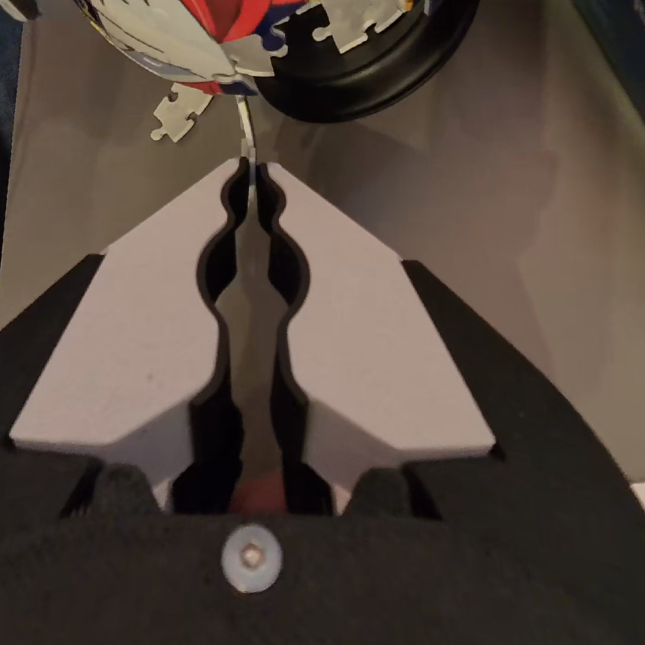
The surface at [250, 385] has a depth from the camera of 176 mm.
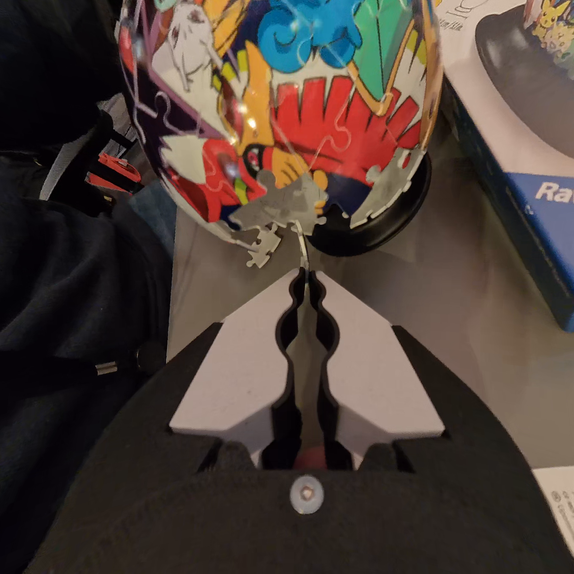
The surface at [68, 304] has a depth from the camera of 252 mm.
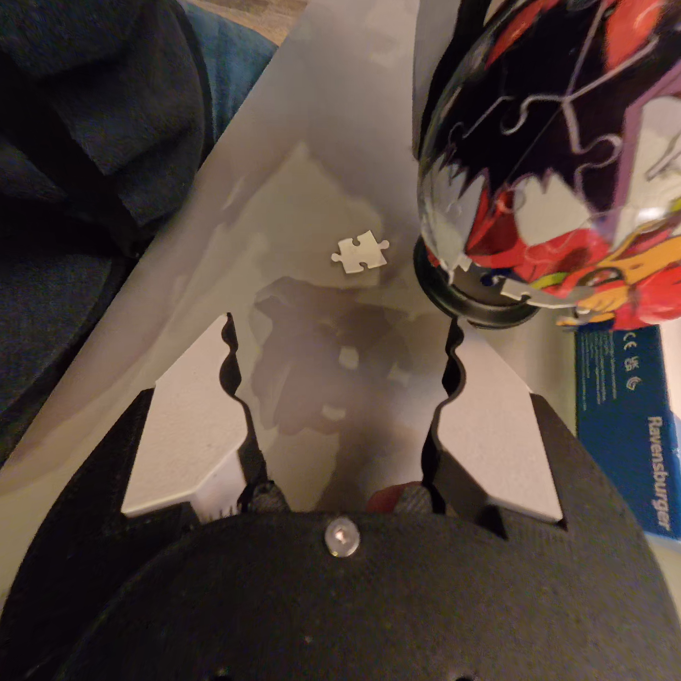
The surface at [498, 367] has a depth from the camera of 96 mm.
